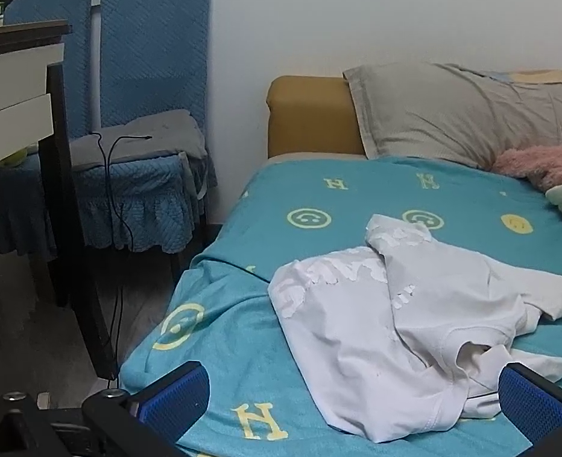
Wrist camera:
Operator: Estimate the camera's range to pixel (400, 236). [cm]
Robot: Estimated at 56.0 cm.
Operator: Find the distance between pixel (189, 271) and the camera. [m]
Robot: It's roughly 0.667 m from the lens.
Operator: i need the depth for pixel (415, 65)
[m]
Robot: It's 1.124 m away.
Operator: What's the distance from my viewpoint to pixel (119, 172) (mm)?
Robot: 1007 mm or so.
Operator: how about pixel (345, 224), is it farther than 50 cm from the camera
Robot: Yep.
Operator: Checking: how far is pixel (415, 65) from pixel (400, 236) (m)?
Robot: Roughly 0.752 m in a straight line.
